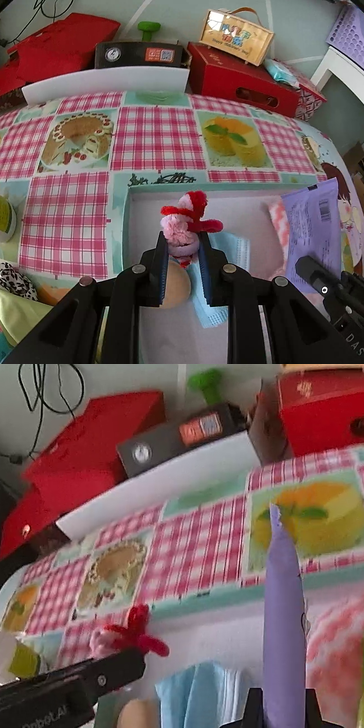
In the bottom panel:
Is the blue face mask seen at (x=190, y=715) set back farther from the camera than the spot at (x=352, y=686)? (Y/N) Y
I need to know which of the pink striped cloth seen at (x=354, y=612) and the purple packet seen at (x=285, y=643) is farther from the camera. That's the pink striped cloth.
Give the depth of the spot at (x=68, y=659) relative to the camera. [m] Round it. Roughly 0.34 m.
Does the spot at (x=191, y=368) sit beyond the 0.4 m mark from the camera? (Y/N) Y
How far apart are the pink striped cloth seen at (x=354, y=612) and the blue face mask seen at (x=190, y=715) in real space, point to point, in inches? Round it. Straight line: 5 in.
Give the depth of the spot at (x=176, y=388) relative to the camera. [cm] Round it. The spot at (x=176, y=388) sits about 69 cm away.
